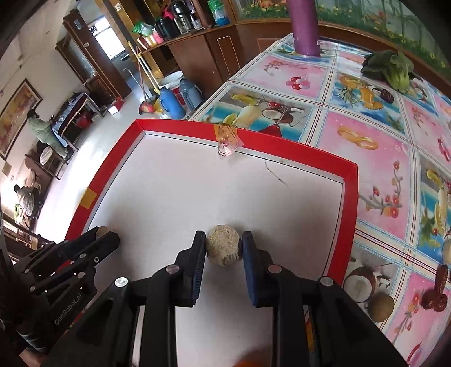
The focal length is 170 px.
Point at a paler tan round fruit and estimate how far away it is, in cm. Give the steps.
Pixel: (223, 248)
Edge pixels: (222, 224), (222, 266)
Apparent span = 266 - 224 = 42 px
Actual span: about 2.8 cm
Distance = focal length * actual span / apparent span = 170 * 2.8 / 42 = 11.3 cm
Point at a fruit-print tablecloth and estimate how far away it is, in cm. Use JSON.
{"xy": [366, 135], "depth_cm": 14.5}
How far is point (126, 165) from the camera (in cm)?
20.4
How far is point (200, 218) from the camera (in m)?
0.15
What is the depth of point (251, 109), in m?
0.21
